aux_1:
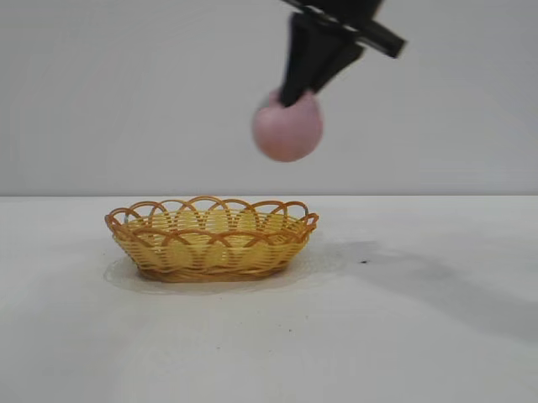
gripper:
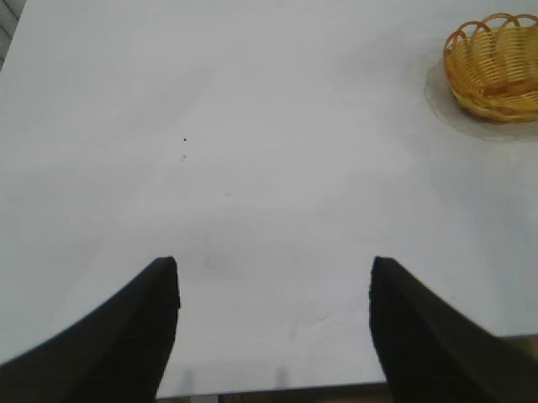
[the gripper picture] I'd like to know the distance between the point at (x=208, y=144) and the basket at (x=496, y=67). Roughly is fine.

About 290 mm

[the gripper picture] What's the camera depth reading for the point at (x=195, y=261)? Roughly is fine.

About 359 mm

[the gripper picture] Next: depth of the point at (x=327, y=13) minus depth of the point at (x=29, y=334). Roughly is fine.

About 163 mm

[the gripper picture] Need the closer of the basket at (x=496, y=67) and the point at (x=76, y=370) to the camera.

The point at (x=76, y=370)

